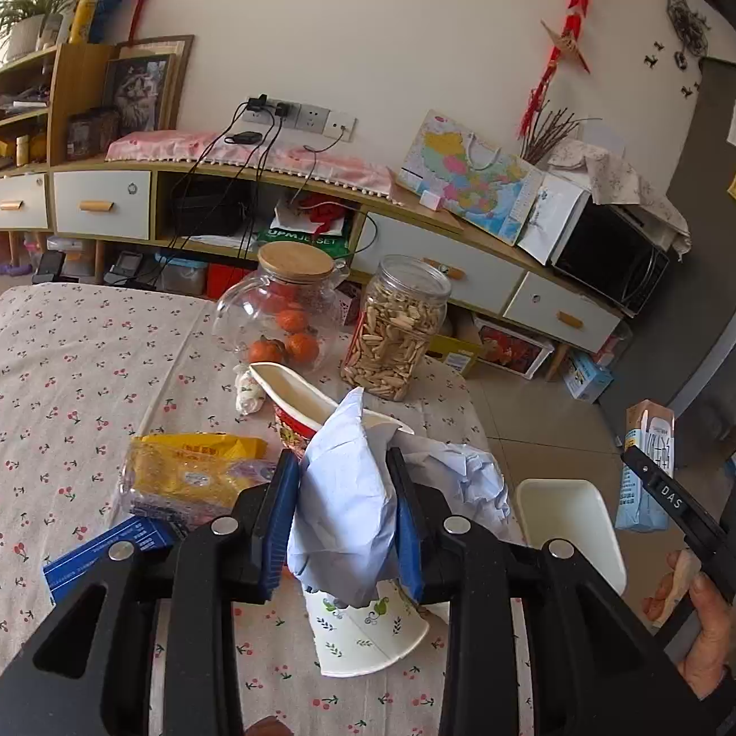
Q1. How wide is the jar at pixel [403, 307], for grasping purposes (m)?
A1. 0.08 m

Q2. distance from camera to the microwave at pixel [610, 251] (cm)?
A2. 74 cm

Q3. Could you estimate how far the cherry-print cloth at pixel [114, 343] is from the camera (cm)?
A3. 36 cm

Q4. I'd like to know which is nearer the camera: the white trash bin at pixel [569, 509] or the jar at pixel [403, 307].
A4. the jar

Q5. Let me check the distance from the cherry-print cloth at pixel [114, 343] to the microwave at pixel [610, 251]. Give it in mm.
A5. 1171 mm

